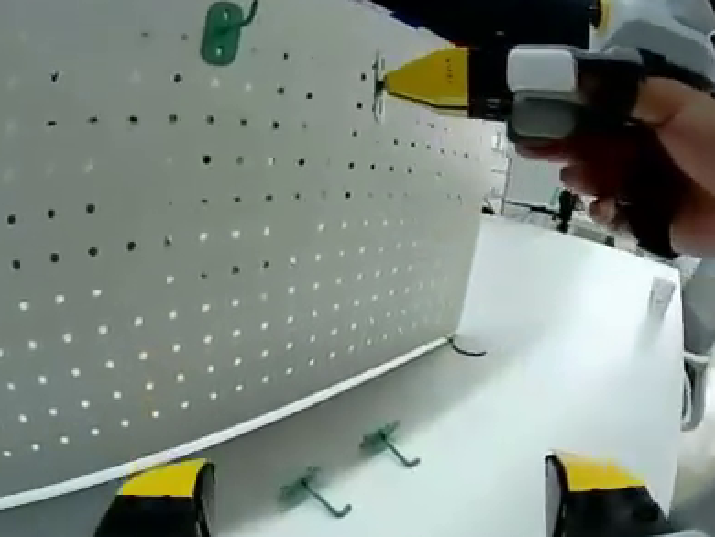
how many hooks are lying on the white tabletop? Two green hooks
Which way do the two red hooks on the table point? They're green, not red; they point toward lower right.
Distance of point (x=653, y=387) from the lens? 42.3 centimetres
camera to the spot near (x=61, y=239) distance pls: 17.7 centimetres
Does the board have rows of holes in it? Yes, it's covered in rows of small round holes.
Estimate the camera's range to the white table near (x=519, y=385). 43.0 centimetres
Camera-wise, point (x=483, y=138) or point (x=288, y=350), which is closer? point (x=288, y=350)
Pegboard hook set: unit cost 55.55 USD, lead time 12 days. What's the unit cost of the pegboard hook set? The unit cost is 55.55 USD.
